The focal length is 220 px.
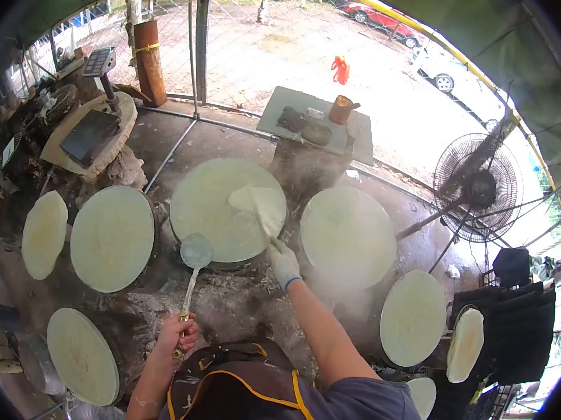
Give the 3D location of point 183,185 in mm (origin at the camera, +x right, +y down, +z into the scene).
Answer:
(-333, -87, 686)

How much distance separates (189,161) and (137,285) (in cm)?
144.1

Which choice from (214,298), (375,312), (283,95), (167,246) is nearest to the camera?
(375,312)

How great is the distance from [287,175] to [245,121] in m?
1.338

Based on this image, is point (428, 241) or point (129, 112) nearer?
point (129, 112)

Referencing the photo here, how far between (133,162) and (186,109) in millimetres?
1187

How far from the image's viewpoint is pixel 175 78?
2342mm

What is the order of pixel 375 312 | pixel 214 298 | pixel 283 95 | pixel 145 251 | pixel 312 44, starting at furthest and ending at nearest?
pixel 312 44 > pixel 214 298 > pixel 283 95 > pixel 375 312 > pixel 145 251

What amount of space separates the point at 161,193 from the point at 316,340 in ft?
5.230

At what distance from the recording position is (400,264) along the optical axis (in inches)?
64.35

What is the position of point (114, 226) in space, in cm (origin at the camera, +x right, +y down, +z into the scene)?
(-55.7, 5.2, 56.5)

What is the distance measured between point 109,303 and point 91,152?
78.3 cm

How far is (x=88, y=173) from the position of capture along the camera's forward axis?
0.733m

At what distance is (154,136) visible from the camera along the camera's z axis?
1.787 metres

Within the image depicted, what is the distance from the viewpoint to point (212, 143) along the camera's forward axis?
6.054 ft

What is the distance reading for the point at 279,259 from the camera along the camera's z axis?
1.892ft

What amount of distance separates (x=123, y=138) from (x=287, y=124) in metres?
0.873

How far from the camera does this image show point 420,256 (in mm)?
1740

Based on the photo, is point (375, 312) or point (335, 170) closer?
point (375, 312)

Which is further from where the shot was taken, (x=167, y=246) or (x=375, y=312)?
(x=167, y=246)

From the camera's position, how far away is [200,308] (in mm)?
1232

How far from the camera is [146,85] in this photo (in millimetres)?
1926

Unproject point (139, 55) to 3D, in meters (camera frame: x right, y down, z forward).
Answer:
(-1.611, -1.803, 1.595)
